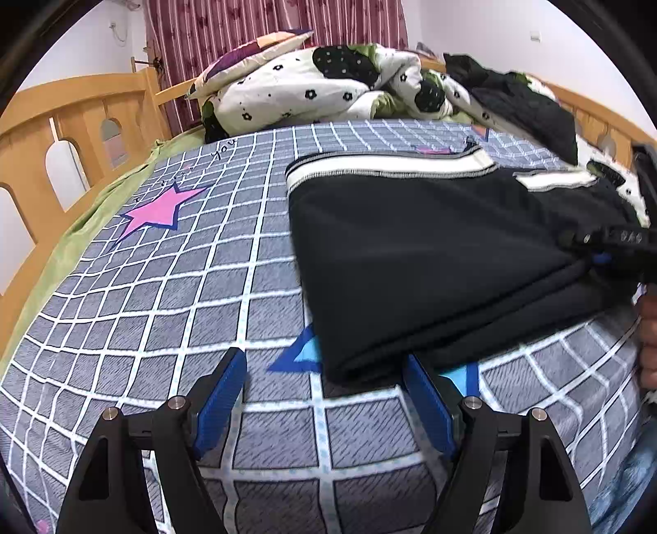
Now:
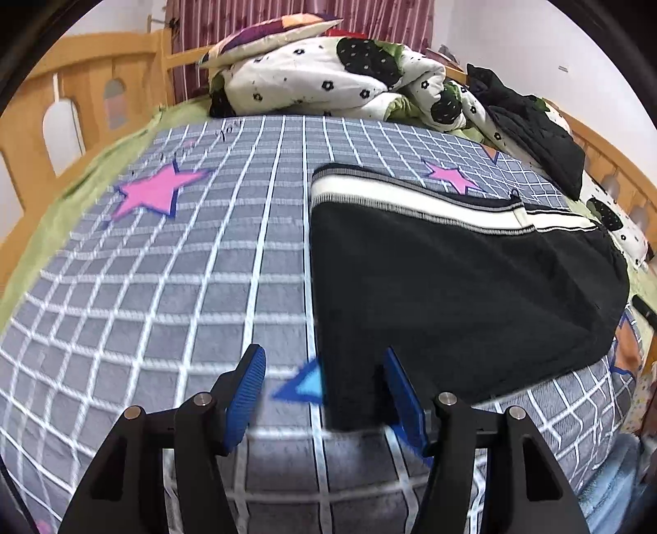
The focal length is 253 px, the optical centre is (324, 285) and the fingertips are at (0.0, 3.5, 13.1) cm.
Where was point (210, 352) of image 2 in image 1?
[207, 333]
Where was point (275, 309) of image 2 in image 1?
[272, 286]
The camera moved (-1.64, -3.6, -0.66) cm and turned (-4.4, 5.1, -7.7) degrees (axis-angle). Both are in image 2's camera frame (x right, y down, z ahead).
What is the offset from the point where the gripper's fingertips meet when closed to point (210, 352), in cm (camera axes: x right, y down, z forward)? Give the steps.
Same point in image 1: (207, 333)
Lens distortion: too large to triangulate
Estimated depth ≈ 15.1 cm
Right of the camera ≈ -7.5 cm
Down from the camera ≈ 4.4 cm
Offset = (right, down, depth) - fingertips = (-7.5, 4.4, 15.1) - (0.0, 3.5, 13.1) = (-7.5, 0.9, 2.0) cm
Would the fingertips close on that exact spot? no
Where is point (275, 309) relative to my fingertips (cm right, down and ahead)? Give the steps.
Same point in image 1: (272, 286)
Lens distortion: small
Corrected for the turn = (272, 286) rotated by (4.4, -5.1, 7.7) degrees = (250, 258)
Disparity in y = 258 - 309 = -51 px
Pixels from centre = 258 - 285 = -27 px
Depth = (focal length × move down - pixels from centre × move ahead) / disparity = (253 × (-3.6) - (-27) × (-0.66)) / (-51) = (-910.8 - 17.82) / (-51) = -928.62 / (-51) = 18.2 cm
Right of the camera = (x - centre x) × depth / focal length = (275 - 324) × 18.2 / 253 = -3.5 cm
Down from the camera = (y - centre y) × depth / focal length = (309 - 285) × 18.2 / 253 = 1.7 cm
Offset = (right, down, depth) - fingertips = (-3.5, 1.7, 18.2) - (0.0, 3.5, 13.1) = (-3.5, -1.8, 5.1) cm
Would the fingertips close on that exact spot? no
